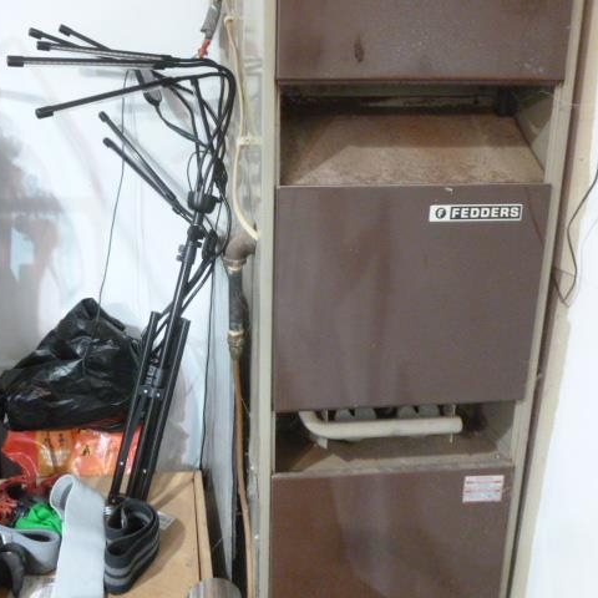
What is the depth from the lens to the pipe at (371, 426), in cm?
114.1
